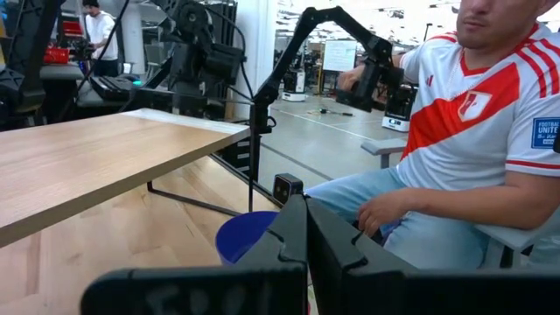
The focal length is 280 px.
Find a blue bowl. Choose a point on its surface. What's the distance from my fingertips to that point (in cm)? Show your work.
Where the fingertips would meet: at (308, 210), depth ≈ 11.0 cm
Blue bowl: at (241, 231), depth ≈ 34.3 cm
Forward = object depth − fingertip depth = 34.3 − 11.0 = 23.3 cm
Right of the fingertips ≈ -5.9 cm
Down from the fingertips ≈ 6.7 cm
Total distance = √(forward² + right² + down²) = √(23.3² + (-5.9)² + 6.7²) = 25.0 cm
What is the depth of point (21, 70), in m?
0.516
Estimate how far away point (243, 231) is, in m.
0.344
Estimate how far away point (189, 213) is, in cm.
47.4
